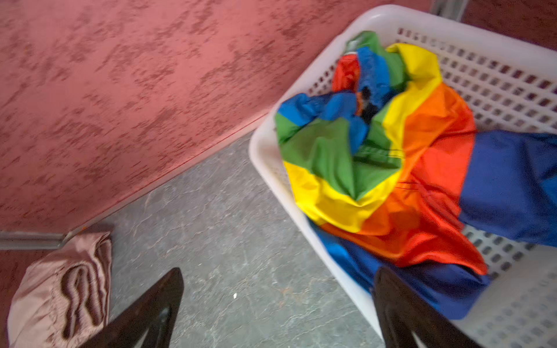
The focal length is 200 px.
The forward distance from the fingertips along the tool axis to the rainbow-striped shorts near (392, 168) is 13 centimetres.
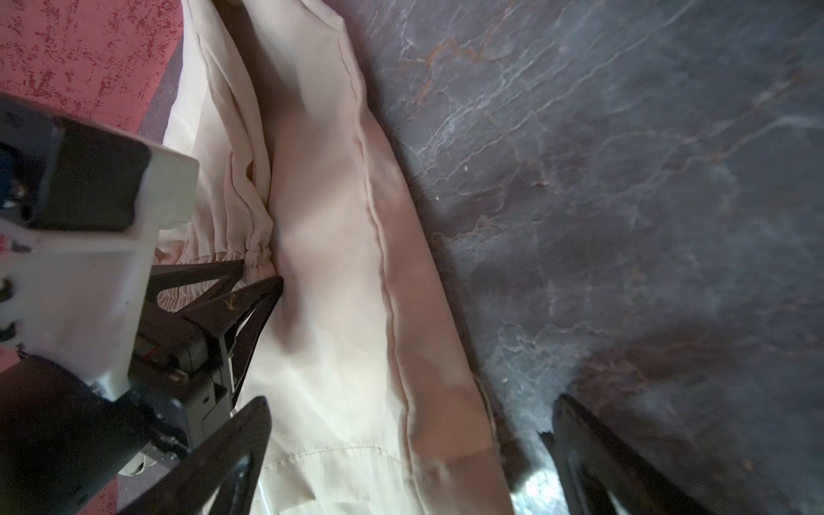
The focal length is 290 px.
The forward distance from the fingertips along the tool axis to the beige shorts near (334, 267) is 9 centimetres.
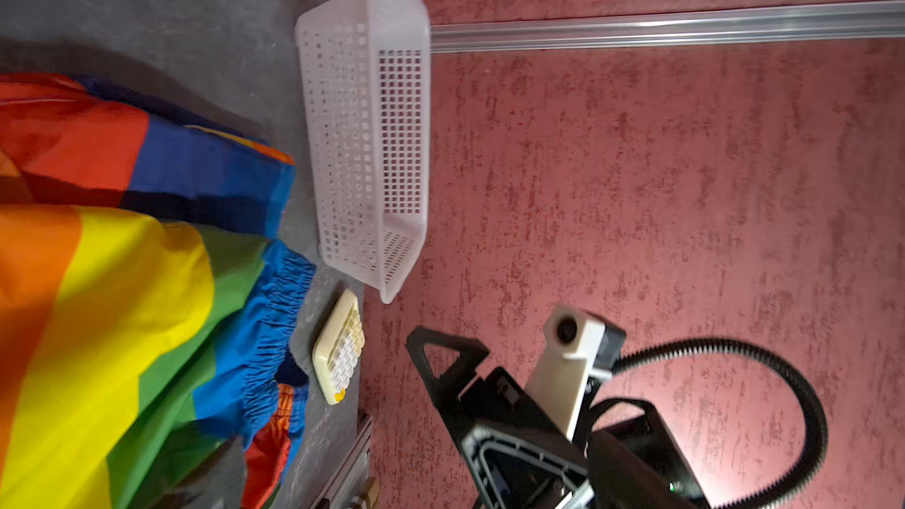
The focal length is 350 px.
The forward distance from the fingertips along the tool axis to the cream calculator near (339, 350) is 34 centimetres.
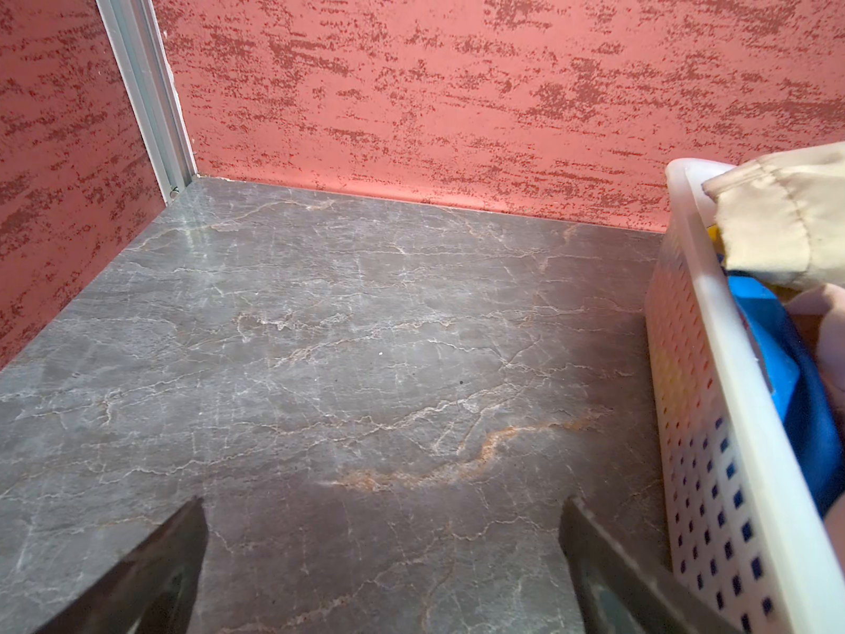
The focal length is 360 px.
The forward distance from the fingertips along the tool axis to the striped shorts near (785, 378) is 4 centimetres.
